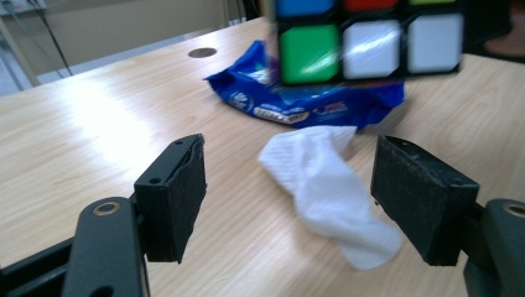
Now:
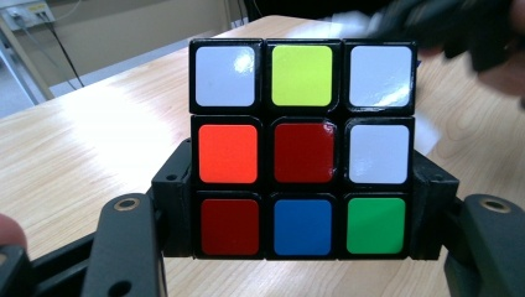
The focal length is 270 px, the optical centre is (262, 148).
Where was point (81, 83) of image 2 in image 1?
[70, 73]
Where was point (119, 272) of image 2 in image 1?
on the gripper
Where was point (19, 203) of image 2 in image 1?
out of view
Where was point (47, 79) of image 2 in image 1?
[35, 68]
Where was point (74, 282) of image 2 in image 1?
on the gripper
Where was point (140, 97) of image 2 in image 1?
[121, 92]
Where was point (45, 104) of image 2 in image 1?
[19, 94]
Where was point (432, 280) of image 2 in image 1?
out of view
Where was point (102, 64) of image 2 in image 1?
[94, 56]
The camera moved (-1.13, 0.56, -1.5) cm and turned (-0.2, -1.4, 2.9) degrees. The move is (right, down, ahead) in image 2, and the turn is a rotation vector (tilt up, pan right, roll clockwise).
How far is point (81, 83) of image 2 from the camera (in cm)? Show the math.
Match in image 1: (70, 73)
Lens distortion: small
With the camera's turn undone = (70, 73) rotated by (0.2, 1.4, -2.9) degrees = (76, 83)
Disparity in x = 76 - 81 = -5 px, too small to triangulate
Depth by eye ≈ 134.8 cm
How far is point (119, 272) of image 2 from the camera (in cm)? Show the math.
Match in image 1: it moves with the camera, so can't triangulate
Depth by eye ≈ 4.9 cm
